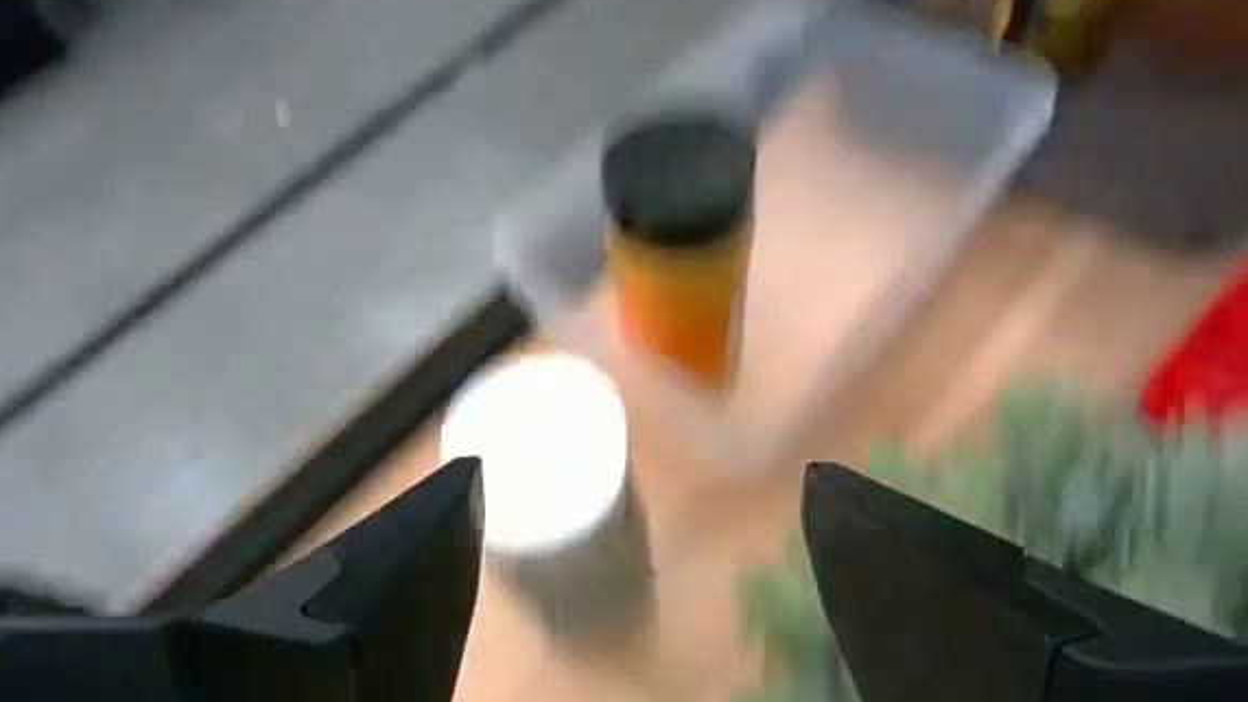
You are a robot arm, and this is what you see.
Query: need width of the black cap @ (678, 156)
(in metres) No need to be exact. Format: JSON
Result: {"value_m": 0.04}
